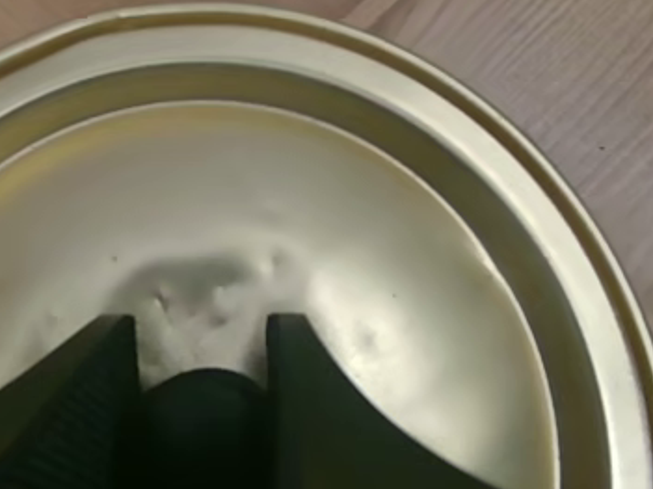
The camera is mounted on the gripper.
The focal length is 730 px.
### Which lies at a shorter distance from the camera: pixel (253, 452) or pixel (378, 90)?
pixel (253, 452)

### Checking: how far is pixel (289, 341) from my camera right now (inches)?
about 4.5 inches

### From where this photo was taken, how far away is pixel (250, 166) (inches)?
about 5.7 inches

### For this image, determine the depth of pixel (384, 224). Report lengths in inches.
about 5.8 inches

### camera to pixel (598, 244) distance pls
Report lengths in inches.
about 5.6 inches

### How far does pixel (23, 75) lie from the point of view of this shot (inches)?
about 5.3 inches

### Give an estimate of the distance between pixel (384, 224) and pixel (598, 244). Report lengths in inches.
about 1.6 inches

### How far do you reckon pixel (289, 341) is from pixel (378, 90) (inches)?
about 2.2 inches

